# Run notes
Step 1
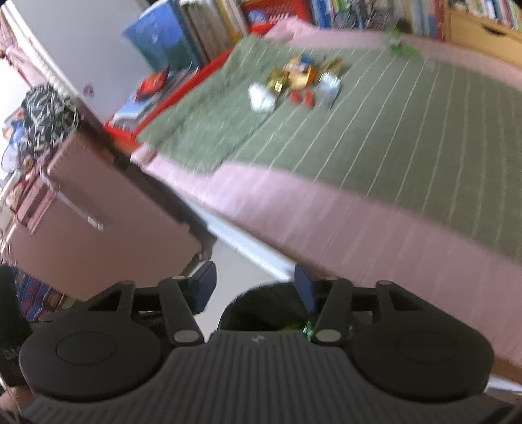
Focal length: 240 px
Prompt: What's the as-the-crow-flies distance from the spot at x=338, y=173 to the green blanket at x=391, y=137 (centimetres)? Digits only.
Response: 8.7

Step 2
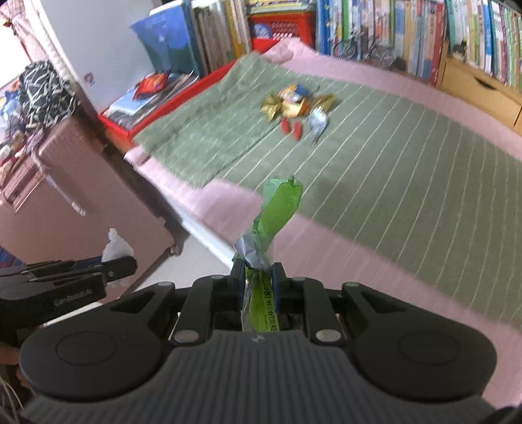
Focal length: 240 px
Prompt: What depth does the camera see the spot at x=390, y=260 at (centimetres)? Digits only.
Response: 25.1

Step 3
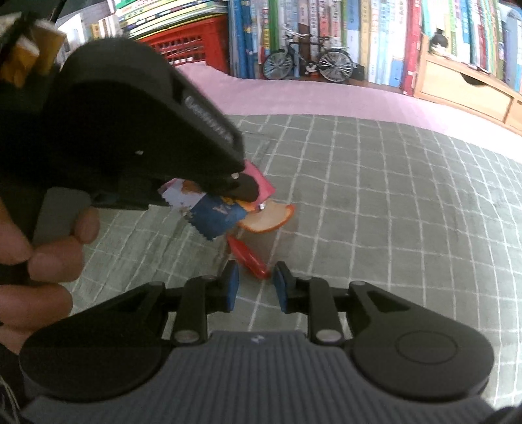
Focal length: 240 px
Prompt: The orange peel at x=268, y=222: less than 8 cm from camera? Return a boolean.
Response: False

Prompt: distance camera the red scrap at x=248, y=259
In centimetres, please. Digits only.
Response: 17.4

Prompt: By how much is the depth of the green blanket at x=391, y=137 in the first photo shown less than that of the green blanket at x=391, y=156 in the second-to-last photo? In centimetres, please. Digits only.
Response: 8.0

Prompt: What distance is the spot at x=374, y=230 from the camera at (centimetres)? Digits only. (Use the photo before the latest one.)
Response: 27.6

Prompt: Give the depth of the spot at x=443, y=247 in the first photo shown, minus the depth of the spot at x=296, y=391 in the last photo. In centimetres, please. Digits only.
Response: 13.3

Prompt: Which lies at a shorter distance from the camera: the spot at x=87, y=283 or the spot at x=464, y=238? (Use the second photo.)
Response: spot at x=87, y=283

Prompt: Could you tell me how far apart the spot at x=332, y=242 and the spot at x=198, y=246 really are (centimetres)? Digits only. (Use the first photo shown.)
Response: 87.7

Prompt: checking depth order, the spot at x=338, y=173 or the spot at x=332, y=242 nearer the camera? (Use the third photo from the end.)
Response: spot at x=332, y=242

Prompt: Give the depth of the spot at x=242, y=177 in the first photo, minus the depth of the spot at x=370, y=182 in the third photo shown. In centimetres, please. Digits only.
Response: 8.9

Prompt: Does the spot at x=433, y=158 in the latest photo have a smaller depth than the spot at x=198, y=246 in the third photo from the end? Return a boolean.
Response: True

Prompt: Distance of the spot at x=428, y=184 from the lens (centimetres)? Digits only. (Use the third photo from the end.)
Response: 20.6

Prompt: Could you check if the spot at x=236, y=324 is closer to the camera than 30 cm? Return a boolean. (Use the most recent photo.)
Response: True

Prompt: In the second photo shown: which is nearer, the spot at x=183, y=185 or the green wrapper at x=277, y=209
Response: green wrapper at x=277, y=209

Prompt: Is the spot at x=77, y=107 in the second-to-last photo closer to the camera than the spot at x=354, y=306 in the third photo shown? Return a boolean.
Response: False

